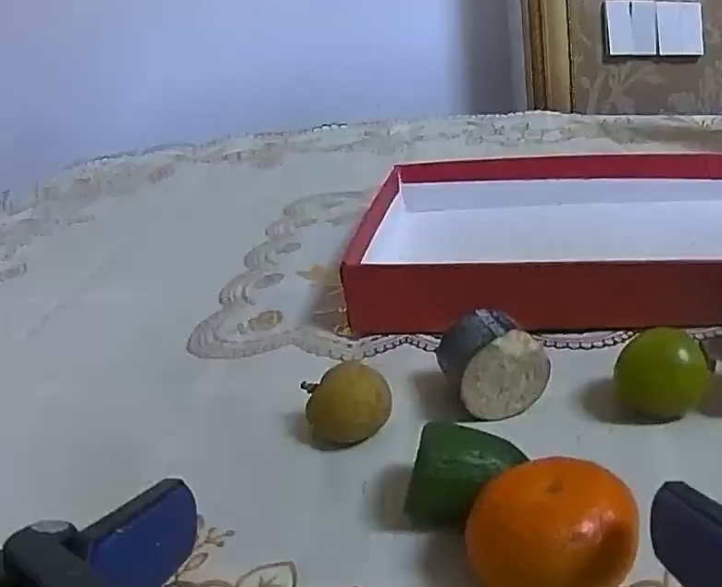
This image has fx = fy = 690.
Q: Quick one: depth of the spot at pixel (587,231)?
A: 405 mm
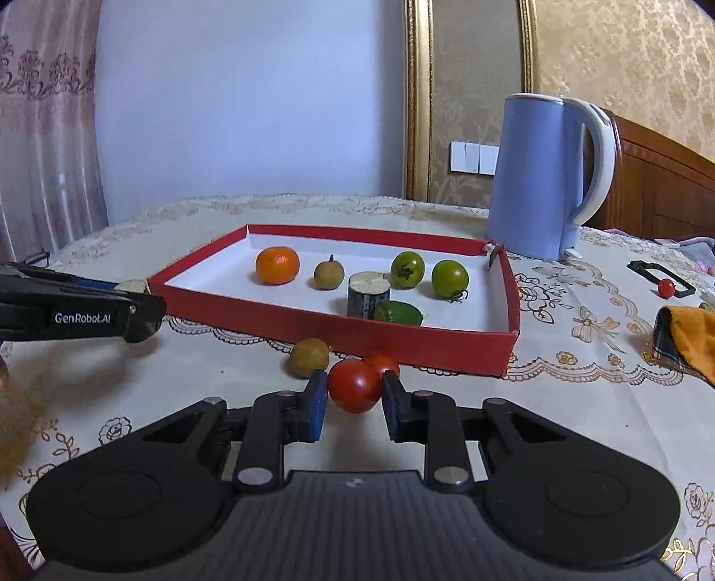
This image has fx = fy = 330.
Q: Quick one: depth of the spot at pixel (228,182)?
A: 1046 mm
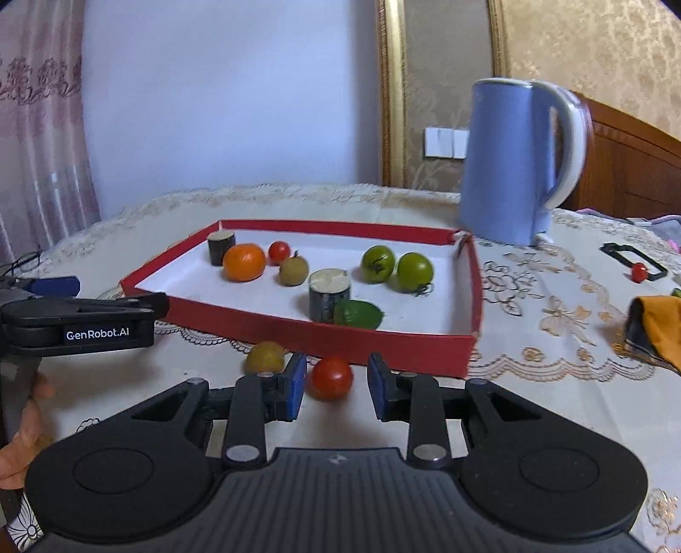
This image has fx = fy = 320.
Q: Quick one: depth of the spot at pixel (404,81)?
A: 774 mm
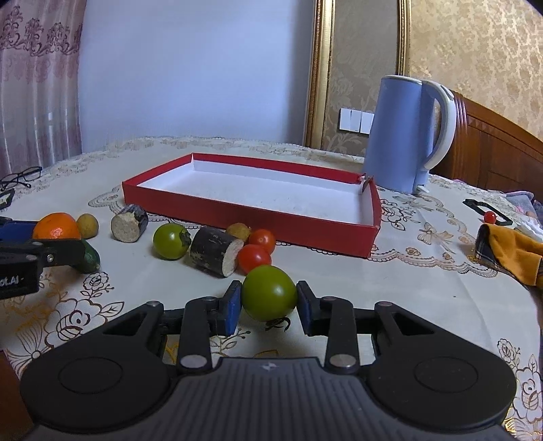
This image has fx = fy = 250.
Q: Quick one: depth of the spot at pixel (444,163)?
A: 902 mm
